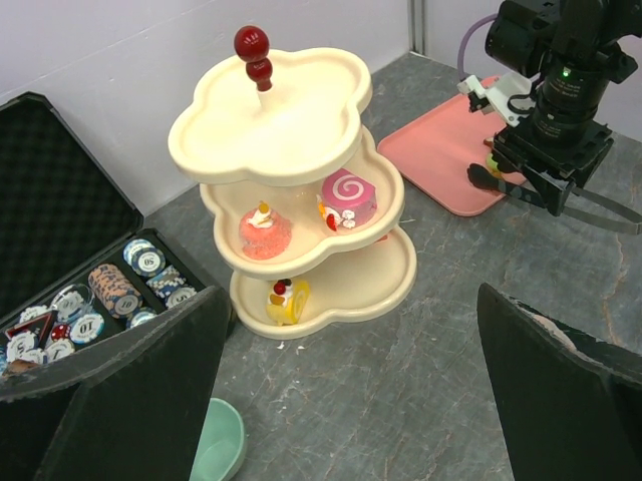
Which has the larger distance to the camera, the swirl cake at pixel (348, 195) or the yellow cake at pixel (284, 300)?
Looks like the yellow cake.
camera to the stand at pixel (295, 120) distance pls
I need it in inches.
Estimated at 16.2 in.
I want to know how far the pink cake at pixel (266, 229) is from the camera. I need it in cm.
Maybe 45.1 cm.
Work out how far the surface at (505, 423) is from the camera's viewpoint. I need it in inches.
I'd say 4.6 in.
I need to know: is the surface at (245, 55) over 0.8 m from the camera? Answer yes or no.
no
